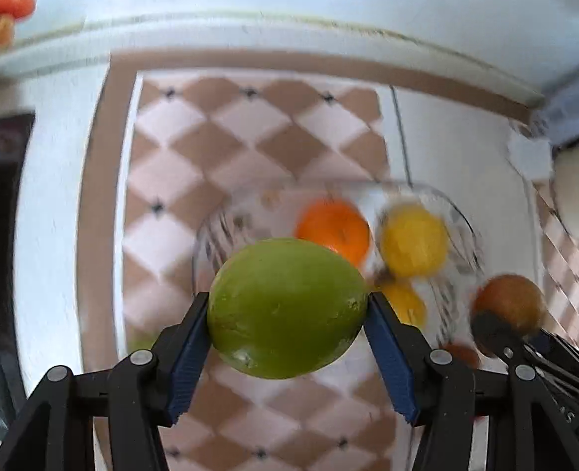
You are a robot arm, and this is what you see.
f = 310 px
[request] Which of the point at column 177, row 330 or the point at column 289, row 457 is the shorter distance from the camera?
[reply] Going with the point at column 177, row 330.
[request] I need to know which is nearer the camera, the point at column 277, row 4 or the point at column 269, row 325.
[reply] It's the point at column 269, row 325.
[request] Distance of the point at column 190, row 366 relative to the point at column 269, row 325, in inches?
[reply] 1.1 in or so.
[request] Estimate how far from the lens the point at column 134, row 237 is. (in inches)
[reply] Close to 9.9 in.
